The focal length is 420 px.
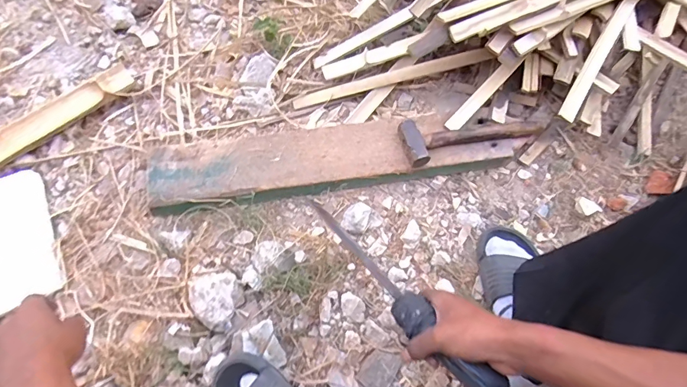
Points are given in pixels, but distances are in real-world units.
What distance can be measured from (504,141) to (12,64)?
996 millimetres

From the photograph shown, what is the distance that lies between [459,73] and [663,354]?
2.165ft

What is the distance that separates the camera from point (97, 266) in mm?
703

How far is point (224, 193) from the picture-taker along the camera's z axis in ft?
2.314

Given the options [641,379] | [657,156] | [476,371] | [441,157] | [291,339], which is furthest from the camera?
[657,156]

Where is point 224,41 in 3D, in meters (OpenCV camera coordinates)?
(-0.247, -0.315, 0.864)

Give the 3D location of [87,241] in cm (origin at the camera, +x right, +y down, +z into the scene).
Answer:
(-44.3, 8.3, 71.7)

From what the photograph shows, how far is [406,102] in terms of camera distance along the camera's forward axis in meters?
0.843

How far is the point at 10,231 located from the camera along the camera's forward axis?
713mm

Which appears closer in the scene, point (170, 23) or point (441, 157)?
point (441, 157)

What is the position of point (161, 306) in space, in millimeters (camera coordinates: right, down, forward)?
(-299, 185, 681)

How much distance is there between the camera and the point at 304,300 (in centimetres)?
68.4

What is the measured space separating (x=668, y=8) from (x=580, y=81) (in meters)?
0.326

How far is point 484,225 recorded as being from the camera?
768 mm

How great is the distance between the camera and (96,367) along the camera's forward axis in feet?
2.122

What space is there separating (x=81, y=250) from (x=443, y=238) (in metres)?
0.629

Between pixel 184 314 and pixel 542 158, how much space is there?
723 mm

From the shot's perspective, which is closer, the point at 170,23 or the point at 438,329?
the point at 438,329

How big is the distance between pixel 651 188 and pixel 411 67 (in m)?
0.528

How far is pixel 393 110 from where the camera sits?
0.833 metres

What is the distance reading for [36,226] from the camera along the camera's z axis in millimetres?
719

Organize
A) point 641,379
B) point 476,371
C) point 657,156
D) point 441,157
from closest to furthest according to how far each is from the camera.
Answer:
point 641,379 → point 476,371 → point 441,157 → point 657,156

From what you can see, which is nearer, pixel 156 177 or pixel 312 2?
pixel 156 177
